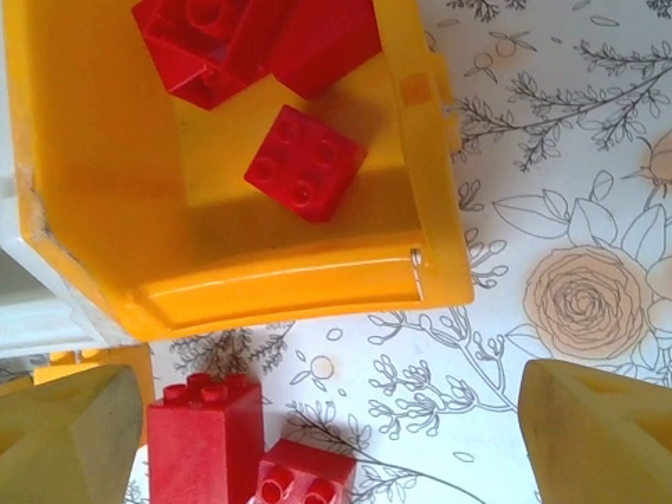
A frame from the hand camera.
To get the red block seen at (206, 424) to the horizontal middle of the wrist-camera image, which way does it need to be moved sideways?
right
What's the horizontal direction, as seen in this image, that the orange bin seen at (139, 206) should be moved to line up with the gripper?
right
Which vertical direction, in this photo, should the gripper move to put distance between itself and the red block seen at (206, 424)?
up
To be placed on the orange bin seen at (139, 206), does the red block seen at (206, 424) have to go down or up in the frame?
up
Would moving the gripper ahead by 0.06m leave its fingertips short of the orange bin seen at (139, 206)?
Yes
